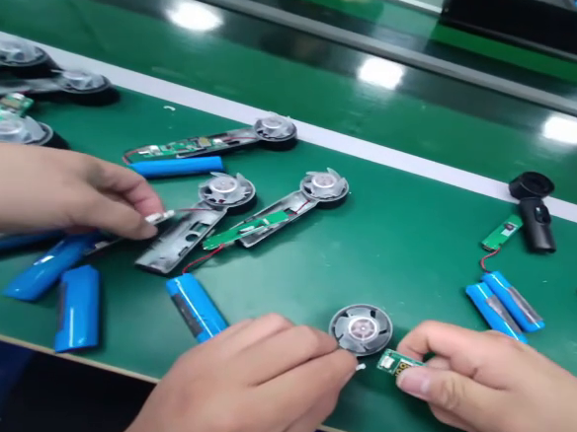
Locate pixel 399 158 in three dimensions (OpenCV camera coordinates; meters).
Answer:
(0.126, -0.088, 0.336)

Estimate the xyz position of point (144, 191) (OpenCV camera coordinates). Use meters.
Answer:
(-0.099, -0.023, 0.269)

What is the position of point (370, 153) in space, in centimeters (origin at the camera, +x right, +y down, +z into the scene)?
(9.4, -9.5, 34.4)

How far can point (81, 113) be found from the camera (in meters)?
0.385

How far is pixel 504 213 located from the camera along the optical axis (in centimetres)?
27.9

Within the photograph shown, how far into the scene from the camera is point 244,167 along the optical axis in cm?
33.5

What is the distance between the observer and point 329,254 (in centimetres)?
26.6

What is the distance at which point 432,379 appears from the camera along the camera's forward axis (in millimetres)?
147

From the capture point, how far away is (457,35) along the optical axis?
63.2 centimetres

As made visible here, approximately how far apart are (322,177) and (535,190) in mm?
230

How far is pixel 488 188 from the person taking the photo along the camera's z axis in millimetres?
300

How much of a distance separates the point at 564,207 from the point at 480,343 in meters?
0.268

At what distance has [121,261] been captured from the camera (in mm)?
260

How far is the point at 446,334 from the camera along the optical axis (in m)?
0.156
